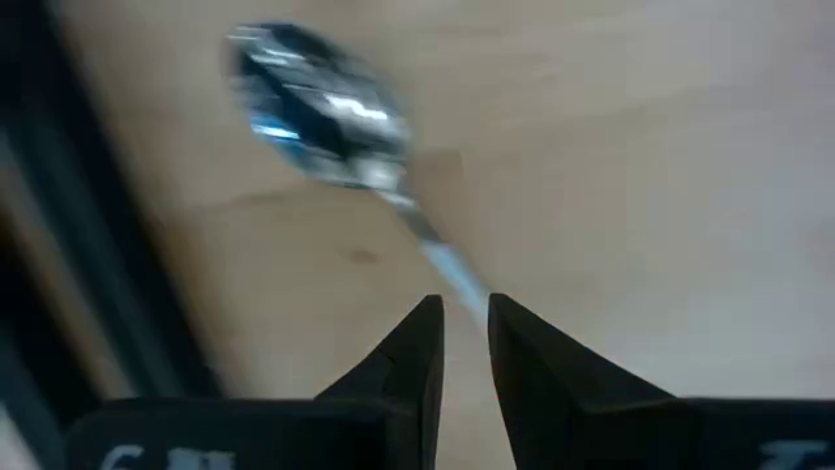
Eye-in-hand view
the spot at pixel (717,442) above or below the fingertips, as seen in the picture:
below
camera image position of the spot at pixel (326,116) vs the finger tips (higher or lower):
higher
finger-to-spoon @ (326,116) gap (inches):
2.7
